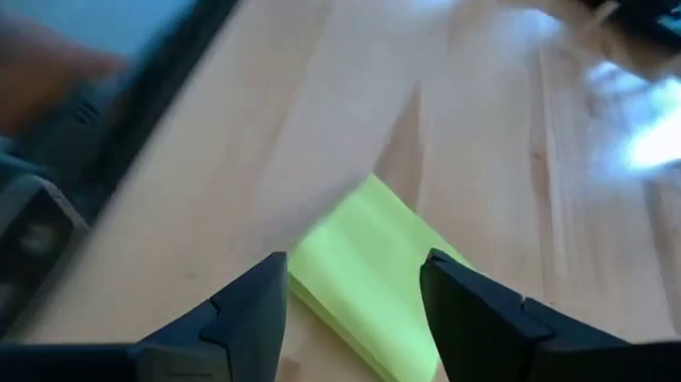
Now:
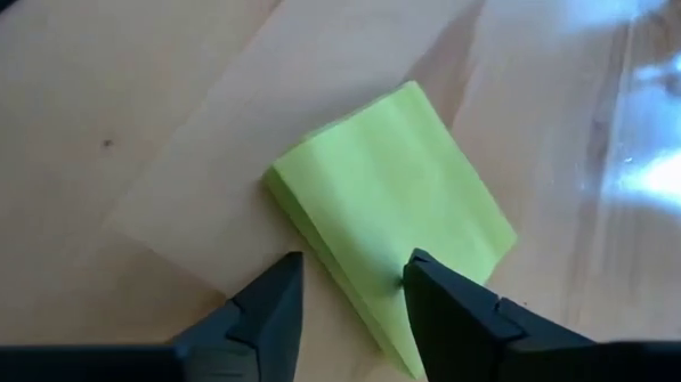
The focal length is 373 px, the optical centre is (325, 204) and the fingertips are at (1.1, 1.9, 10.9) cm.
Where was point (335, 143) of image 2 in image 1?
[322, 240]
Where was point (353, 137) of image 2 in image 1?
[335, 232]
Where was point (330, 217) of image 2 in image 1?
[329, 293]
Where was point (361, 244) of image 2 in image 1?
[356, 307]
